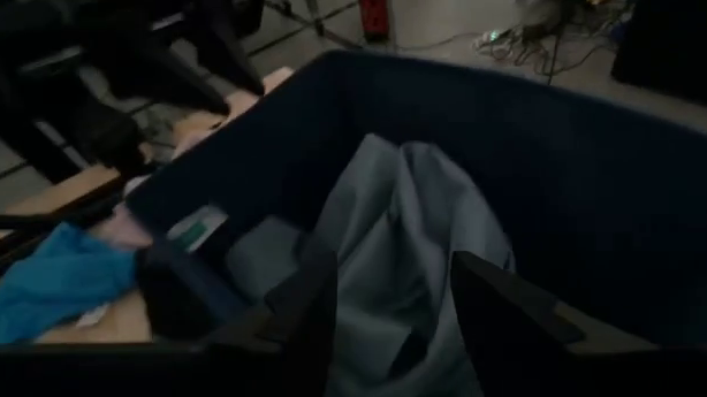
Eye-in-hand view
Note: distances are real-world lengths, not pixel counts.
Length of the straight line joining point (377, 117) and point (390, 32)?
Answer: 89 inches
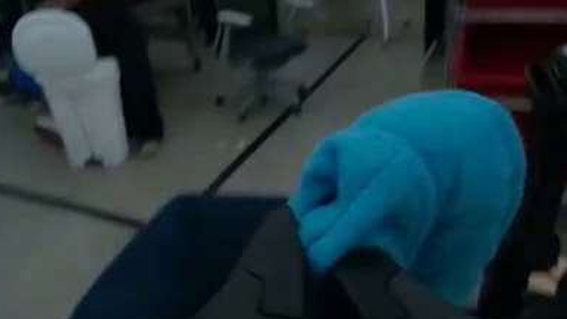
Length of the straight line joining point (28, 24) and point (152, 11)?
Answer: 59 inches
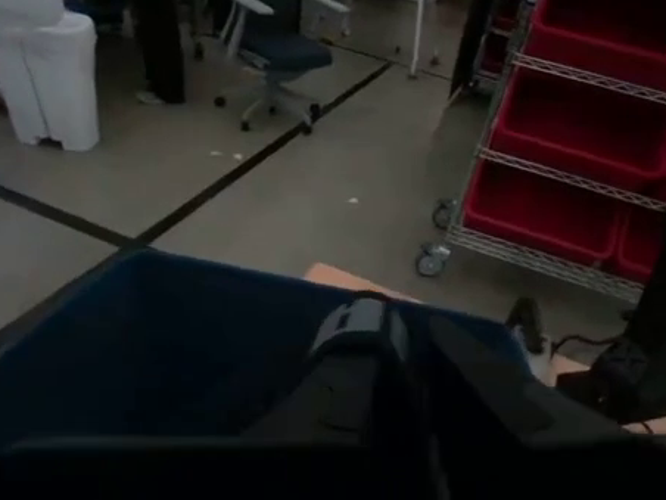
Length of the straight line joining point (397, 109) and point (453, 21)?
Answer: 74 inches
